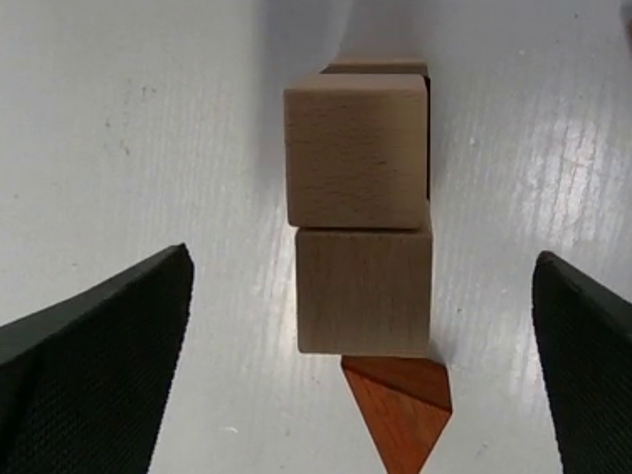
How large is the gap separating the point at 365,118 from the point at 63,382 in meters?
0.065

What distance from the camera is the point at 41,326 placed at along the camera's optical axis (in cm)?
10.3

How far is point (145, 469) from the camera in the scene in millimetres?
132

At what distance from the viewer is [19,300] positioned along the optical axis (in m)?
0.265

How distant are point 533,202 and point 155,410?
0.483ft

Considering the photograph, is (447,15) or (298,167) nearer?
(298,167)

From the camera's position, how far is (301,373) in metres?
0.260

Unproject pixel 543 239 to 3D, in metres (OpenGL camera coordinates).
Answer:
(0.082, -0.001, -0.229)

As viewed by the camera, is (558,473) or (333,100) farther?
(558,473)

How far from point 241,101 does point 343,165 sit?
0.113m

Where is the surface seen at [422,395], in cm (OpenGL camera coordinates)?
(3.6, -5.3, -22.5)

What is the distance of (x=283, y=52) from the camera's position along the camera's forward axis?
21.9cm

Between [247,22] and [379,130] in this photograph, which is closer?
[379,130]

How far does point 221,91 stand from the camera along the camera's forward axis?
0.227 metres

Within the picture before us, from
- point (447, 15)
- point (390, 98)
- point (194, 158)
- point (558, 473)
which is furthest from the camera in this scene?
point (558, 473)

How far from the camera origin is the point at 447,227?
0.763 ft

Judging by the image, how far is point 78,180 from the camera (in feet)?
0.803

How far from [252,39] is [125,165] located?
65mm

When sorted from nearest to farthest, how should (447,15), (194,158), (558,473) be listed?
(447,15) → (194,158) → (558,473)

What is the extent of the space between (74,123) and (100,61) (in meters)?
0.024

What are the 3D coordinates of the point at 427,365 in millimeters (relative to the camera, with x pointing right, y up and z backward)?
(42, -47, -244)

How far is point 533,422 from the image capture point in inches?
10.04

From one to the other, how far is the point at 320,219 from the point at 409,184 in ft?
0.060
